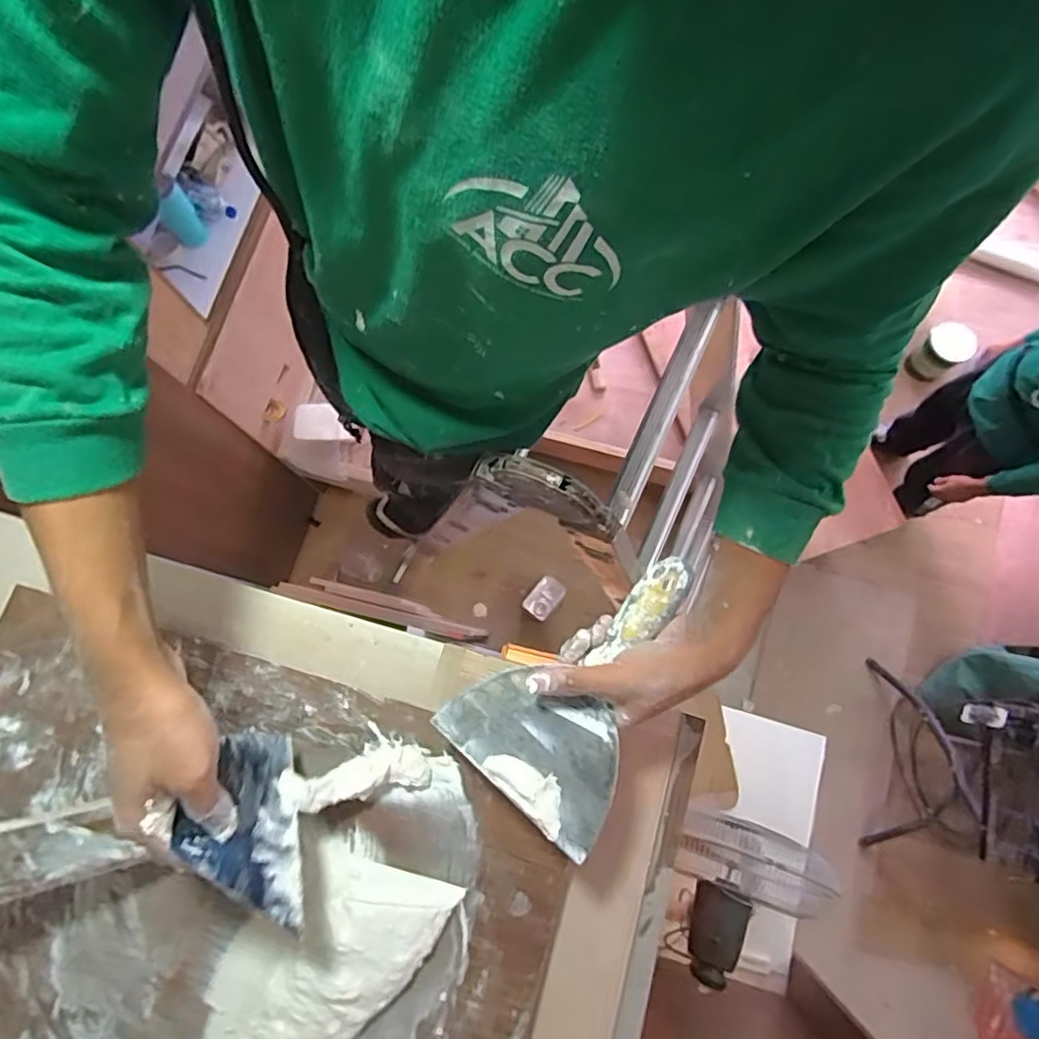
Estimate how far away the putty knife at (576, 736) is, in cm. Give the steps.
Edge pixels: (689, 572), (484, 778)
Actual span parallel to the image plane ≈ 21.8 cm
Span in the image = √((689 − 484)² + (778 − 572)²) = 291 px
Focal length ≈ 640 px
Distance = focal length × actual span / span in the image = 640 × 21.8 / 291 = 47.9 cm
